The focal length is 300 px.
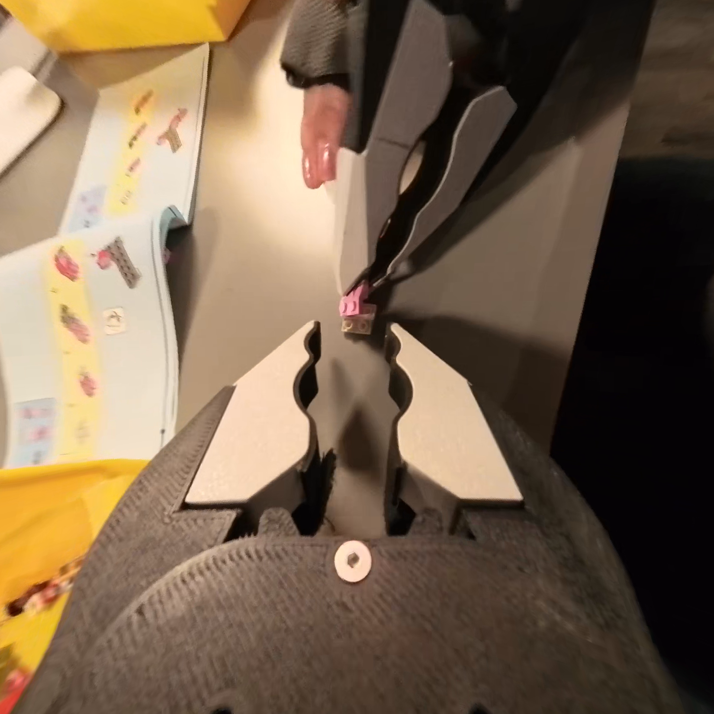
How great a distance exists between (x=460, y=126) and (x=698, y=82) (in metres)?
1.397

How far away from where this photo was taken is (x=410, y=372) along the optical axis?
0.101m

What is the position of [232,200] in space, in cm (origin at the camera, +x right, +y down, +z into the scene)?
(-8.7, -10.9, 21.0)

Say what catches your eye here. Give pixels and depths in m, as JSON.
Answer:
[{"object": "yellow plastic bin", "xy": [128, 28], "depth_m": 0.285}, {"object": "small pink plastic brick", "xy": [354, 305], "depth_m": 0.148}]

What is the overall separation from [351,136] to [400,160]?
0.021 meters

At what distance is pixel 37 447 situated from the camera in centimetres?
18.9

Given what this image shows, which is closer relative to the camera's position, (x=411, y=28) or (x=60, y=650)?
(x=60, y=650)

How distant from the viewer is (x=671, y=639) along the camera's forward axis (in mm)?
198

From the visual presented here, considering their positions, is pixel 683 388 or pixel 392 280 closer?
pixel 392 280

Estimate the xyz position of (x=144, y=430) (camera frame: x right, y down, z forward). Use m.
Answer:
(-0.124, 0.042, 0.174)

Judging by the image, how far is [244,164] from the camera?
21.7 cm

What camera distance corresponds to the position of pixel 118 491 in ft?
0.358

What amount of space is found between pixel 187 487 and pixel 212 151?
0.259 m

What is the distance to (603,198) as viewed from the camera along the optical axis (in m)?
0.146

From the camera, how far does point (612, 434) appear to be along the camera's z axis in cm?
19.2

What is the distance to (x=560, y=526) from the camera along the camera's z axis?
0.194ft

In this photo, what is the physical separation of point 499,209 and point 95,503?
0.724 feet

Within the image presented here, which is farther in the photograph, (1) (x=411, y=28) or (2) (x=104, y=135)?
(2) (x=104, y=135)
